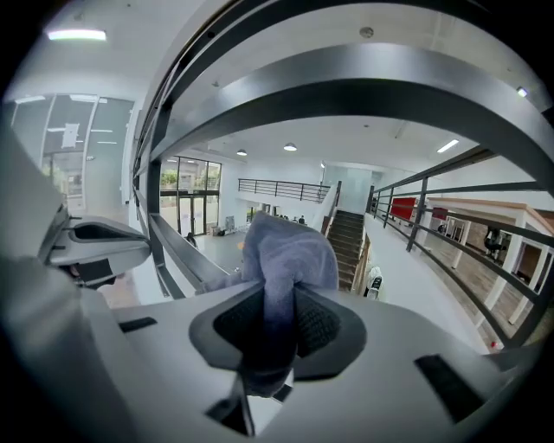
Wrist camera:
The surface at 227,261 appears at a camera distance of 544.8 centimeters.
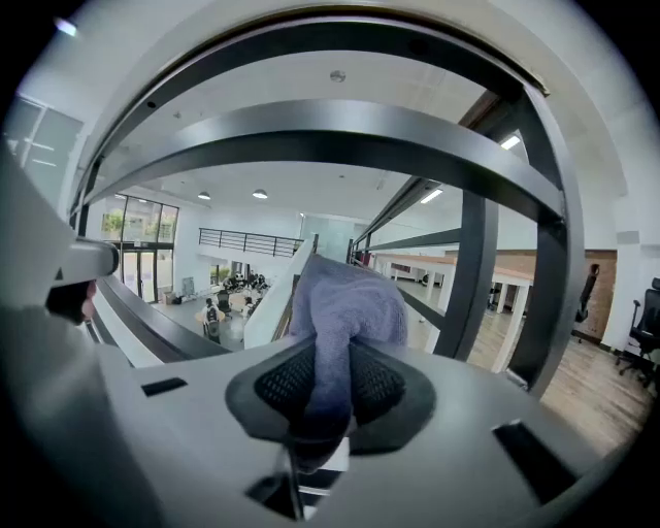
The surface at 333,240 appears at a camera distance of 782.7 centimeters.
